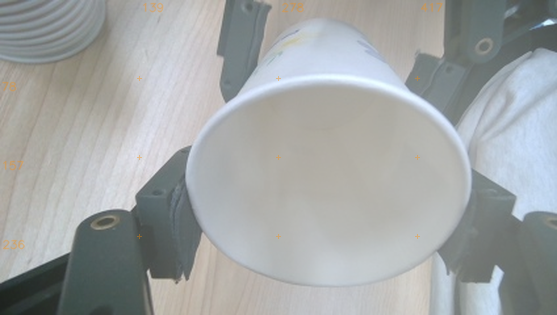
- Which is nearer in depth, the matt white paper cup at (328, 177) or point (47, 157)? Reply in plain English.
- Out of the matt white paper cup at (328, 177) and point (47, 157), closest to the camera is the matt white paper cup at (328, 177).
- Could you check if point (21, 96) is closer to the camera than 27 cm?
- Yes.
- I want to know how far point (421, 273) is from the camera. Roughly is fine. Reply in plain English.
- Point (421, 273) sits 18 cm from the camera.
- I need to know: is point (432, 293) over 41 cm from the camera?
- No.
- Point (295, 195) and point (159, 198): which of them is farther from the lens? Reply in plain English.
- Comparing point (159, 198) and point (295, 195), the more distant object is point (295, 195).
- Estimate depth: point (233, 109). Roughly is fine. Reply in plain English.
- The camera sees point (233, 109) at a depth of 6 cm.
